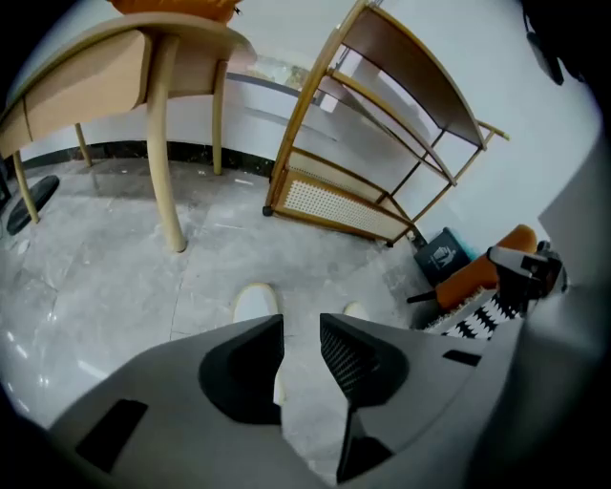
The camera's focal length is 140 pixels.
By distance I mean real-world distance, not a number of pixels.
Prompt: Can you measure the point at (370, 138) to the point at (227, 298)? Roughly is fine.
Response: 86 centimeters.

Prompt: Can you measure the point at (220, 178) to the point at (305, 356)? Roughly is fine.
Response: 71 centimeters.

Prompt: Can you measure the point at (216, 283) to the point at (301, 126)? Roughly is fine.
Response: 66 centimeters.

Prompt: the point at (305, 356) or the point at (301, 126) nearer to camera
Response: The point at (305, 356).

